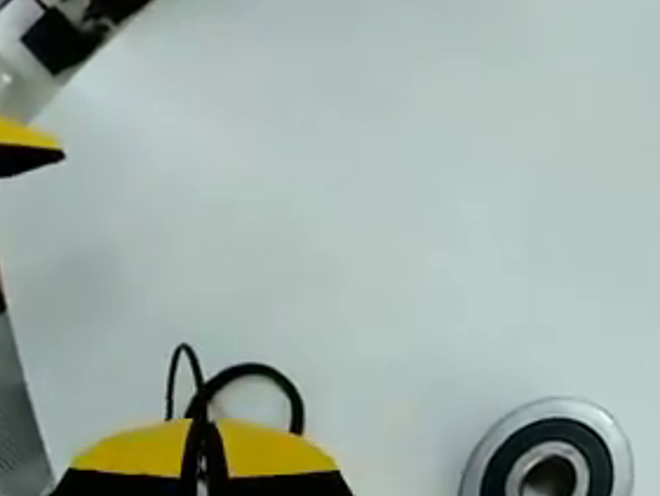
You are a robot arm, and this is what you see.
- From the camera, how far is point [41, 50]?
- 291.6 cm.
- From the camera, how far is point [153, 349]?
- 19.4 cm.
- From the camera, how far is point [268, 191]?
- 22.2 cm.
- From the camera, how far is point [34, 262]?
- 27.9 cm.
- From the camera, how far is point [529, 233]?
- 15.4 cm.
